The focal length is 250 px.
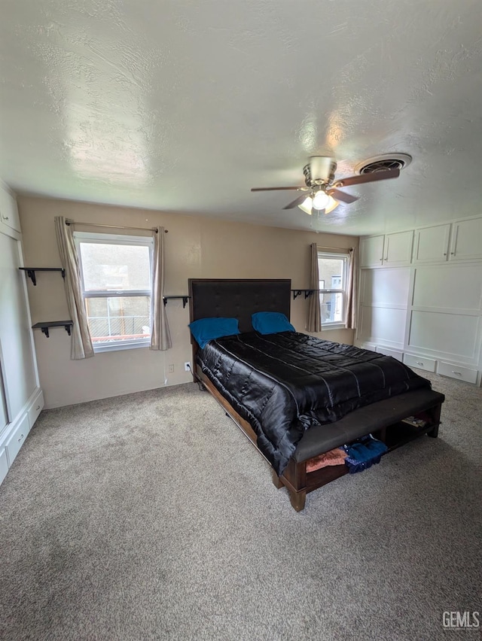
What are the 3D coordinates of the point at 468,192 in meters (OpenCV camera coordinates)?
(2.34, -1.31, 2.59)

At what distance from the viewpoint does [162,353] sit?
3502 millimetres

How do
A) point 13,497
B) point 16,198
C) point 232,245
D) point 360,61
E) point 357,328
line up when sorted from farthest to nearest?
point 357,328
point 232,245
point 16,198
point 13,497
point 360,61

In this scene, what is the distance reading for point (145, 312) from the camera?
341 cm

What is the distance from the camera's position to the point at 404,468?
6.45 ft

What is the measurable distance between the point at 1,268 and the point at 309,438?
2.85 meters

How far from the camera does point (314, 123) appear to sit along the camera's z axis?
1.47m

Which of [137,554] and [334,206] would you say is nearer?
[137,554]

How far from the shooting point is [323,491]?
1.79m

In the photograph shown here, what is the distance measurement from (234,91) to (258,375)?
6.05 feet

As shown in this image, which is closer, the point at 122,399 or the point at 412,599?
the point at 412,599

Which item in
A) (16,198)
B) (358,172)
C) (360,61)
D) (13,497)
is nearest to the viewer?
(360,61)

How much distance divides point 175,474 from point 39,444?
4.50 feet

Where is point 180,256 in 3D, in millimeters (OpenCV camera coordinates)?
(-838, -890, 3477)

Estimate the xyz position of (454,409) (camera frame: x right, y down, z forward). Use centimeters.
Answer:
(243, 102, 286)

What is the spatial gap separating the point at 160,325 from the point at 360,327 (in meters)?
4.01

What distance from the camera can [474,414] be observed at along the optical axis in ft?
9.04

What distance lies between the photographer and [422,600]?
116cm

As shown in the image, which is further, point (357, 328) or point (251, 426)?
point (357, 328)

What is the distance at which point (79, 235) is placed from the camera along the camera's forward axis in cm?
292

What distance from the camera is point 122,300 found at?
325 cm

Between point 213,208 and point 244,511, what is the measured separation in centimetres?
305

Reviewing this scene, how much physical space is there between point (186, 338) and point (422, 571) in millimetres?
3082
